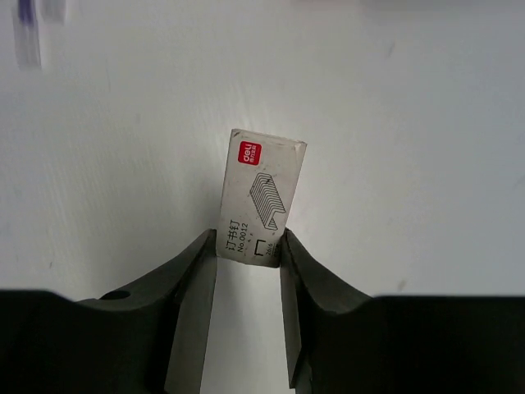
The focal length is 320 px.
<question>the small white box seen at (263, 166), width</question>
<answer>0.028m</answer>
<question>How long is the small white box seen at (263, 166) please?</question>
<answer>0.053m</answer>
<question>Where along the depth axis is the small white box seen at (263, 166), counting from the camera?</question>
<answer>0.125m</answer>
